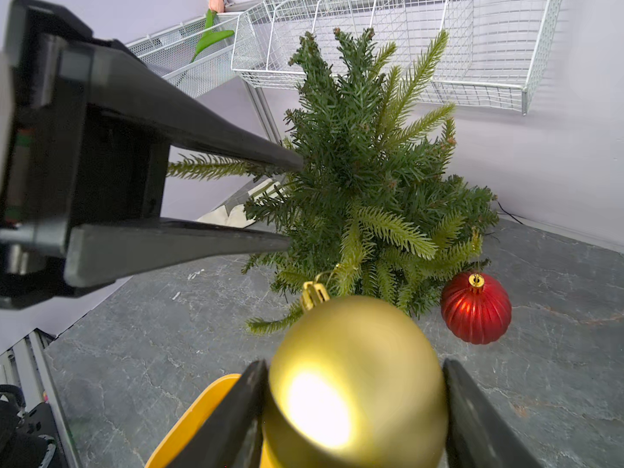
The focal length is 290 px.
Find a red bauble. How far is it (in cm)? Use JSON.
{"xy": [475, 304], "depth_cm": 22.9}
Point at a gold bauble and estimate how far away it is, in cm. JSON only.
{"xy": [354, 409], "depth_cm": 6.9}
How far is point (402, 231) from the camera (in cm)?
22.1
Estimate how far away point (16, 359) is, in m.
0.596
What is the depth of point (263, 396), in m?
0.082
